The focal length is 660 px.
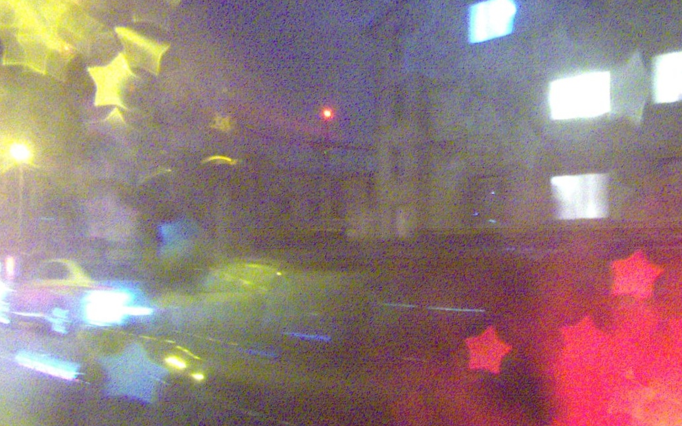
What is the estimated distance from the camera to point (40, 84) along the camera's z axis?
27711 millimetres

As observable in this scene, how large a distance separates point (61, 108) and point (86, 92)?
3126 mm

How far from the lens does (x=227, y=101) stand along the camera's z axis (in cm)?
1676

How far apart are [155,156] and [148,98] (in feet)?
104

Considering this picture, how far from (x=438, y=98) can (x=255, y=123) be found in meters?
7.69

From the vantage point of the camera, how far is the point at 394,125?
110 ft

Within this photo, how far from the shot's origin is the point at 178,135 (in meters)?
17.6

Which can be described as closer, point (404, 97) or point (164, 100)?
point (164, 100)

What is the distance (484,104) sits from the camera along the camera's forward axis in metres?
22.1

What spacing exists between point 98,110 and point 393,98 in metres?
14.1

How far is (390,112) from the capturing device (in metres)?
34.0

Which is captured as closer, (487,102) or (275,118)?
(275,118)

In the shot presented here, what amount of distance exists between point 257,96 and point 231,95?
0.80 meters

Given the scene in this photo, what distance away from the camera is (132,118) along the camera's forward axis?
989 inches

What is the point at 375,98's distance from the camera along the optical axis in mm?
35793

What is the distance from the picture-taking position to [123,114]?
2522 cm

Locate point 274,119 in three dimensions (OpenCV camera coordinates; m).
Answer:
(-1.73, -2.42, 18.02)

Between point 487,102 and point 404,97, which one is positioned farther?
point 404,97

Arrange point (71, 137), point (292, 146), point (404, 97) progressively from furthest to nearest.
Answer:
point (404, 97) → point (71, 137) → point (292, 146)

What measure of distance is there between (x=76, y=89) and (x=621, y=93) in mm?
18759

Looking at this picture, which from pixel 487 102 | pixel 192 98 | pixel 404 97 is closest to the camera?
pixel 192 98

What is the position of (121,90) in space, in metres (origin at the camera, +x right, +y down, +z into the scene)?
(-9.09, -4.97, 28.89)

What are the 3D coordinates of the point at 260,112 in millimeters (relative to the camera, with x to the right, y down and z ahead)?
(-2179, -2706, 18655)
